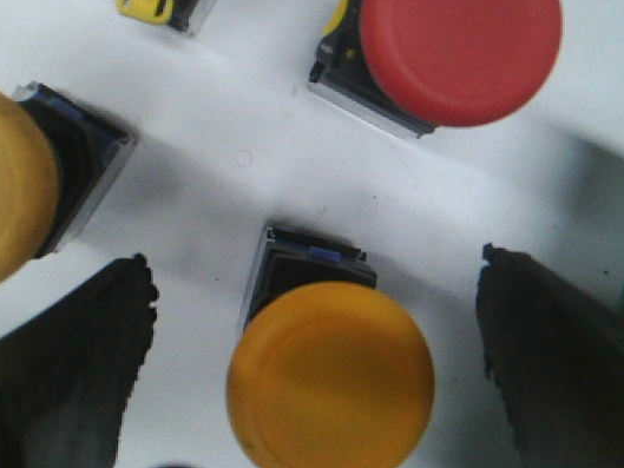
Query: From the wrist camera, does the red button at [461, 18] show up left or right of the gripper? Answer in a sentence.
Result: The side of the gripper that the red button at [461, 18] is on is the right.
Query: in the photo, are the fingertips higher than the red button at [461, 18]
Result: No.
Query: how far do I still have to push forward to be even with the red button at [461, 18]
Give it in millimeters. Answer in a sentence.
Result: The red button at [461, 18] lies ahead of the gripper tips, along the gripper axis, by 12 mm.
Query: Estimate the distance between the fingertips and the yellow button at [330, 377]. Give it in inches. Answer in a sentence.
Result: Right now, the yellow button at [330, 377] is 0.5 in from the gripper tips.
